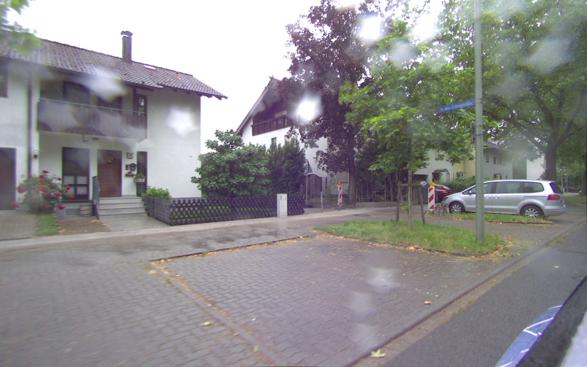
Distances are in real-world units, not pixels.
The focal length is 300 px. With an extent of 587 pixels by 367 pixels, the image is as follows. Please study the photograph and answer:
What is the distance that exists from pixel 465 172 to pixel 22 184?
149 ft

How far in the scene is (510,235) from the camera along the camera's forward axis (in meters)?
8.44

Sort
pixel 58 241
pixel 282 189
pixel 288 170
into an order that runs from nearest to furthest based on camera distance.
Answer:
pixel 58 241
pixel 288 170
pixel 282 189

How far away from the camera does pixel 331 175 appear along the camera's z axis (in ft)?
74.9

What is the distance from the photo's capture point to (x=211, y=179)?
12579 mm

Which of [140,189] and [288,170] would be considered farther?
[288,170]

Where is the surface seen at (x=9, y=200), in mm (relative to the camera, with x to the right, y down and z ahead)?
(-10033, 698, 10847)

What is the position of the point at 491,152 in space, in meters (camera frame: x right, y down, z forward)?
(29.65, -3.93, 44.54)

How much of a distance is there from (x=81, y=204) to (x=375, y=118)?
40.0ft

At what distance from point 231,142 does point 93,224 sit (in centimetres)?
607

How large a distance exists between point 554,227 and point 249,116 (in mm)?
24961

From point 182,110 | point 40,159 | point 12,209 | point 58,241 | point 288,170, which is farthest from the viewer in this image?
point 288,170

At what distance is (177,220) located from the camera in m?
11.0

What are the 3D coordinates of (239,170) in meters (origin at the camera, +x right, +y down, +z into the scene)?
(-2.28, -0.43, 13.98)

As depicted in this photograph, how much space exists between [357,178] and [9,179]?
16.8 metres

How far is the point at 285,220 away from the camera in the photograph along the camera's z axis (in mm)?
11586

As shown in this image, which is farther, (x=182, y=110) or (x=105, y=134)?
(x=182, y=110)

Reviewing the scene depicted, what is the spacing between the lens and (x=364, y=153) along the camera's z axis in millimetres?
18464

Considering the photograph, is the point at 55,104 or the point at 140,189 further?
the point at 140,189

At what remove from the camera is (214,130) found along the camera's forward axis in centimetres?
1334

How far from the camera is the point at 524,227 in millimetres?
10286

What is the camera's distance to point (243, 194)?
1287cm

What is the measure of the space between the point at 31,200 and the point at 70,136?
131 inches
